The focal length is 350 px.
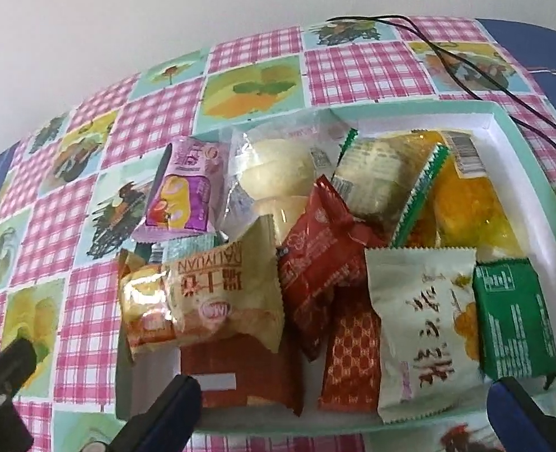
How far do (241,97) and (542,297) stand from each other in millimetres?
331

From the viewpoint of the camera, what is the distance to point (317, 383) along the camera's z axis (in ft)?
0.586

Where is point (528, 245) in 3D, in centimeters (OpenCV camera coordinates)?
(16.7, 0.8, 18.8)

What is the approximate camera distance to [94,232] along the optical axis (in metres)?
0.307

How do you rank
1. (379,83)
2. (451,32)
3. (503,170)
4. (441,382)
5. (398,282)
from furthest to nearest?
(451,32)
(379,83)
(503,170)
(398,282)
(441,382)

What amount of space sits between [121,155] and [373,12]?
0.389 metres

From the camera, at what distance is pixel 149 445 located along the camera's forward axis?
70 mm

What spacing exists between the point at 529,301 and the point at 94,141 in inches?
18.91

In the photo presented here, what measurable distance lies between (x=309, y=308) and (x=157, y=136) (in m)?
0.280

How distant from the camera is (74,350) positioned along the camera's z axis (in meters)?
0.239

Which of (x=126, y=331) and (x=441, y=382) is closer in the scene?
(x=441, y=382)

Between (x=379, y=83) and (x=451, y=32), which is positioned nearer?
(x=379, y=83)

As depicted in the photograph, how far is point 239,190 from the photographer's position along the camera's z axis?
9.05 inches

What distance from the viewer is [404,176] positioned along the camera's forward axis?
0.594 ft

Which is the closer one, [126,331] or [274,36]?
[126,331]

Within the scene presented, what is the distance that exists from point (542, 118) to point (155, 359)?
1.276 feet

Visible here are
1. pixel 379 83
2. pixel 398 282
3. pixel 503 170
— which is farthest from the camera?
pixel 379 83

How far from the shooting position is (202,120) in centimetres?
34.9

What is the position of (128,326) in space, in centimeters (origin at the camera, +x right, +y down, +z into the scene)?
(-8.4, 5.1, 17.1)

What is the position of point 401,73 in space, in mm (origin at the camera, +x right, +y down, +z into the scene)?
(121, -166, 323)

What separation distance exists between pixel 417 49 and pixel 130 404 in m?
0.441

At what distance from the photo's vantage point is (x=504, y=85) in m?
0.289

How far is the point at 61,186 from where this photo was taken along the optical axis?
0.373 metres
